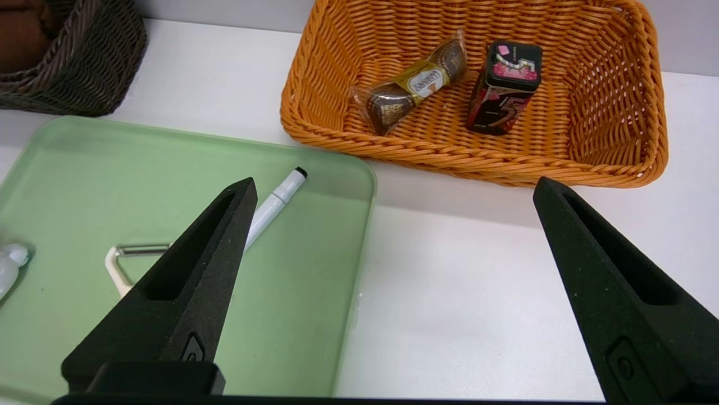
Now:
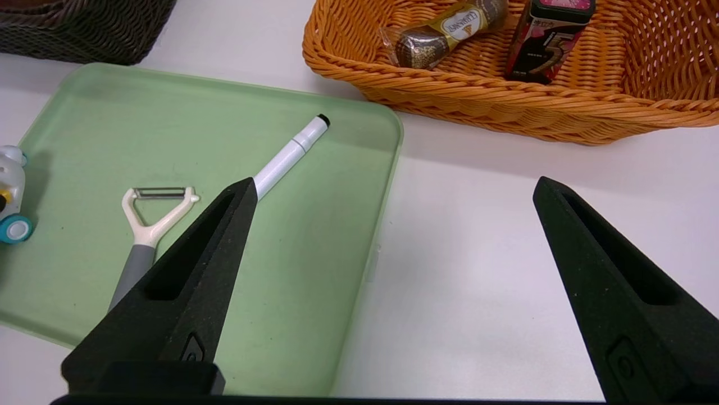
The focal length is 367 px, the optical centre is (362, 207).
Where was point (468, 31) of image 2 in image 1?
[432, 89]
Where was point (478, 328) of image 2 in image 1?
[453, 367]
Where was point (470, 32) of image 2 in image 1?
[434, 89]
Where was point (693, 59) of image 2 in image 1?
[623, 121]
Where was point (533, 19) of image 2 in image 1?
[489, 86]
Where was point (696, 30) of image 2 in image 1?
[625, 94]
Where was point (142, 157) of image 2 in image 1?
[122, 213]
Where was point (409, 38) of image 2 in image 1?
[378, 97]
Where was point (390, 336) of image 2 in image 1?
[374, 379]
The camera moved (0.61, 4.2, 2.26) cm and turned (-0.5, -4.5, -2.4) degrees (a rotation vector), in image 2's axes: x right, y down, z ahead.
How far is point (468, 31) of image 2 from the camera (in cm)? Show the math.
In image 1: (432, 89)
Lens distortion: small
With the camera's turn undone = (432, 89) rotated by (0.5, 4.5, 2.4) degrees = (468, 87)
Parallax in y = 87 - 31 = 56 px
Pixels from centre = 87 - 207 = -120 px
Depth = (focal length * move down - pixels from centre * move ahead) / parallax = (367 * 4.2 - (-120) * 2.26) / 56 = (1541.4 - (-271.2)) / 56 = 1812.6 / 56 = 32.4 cm
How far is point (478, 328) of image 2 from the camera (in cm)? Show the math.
In image 1: (453, 367)
Lens distortion: small
With the camera's turn undone = (453, 367) rotated by (0.5, 4.5, 2.4) degrees = (477, 371)
Parallax in y = 371 - 328 = 43 px
Pixels from centre = 371 - 207 = 164 px
Depth = (focal length * move down - pixels from centre * move ahead) / parallax = (367 * 4.2 - 164 * 2.26) / 43 = (1541.4 - 370.64) / 43 = 1170.76 / 43 = 27.2 cm
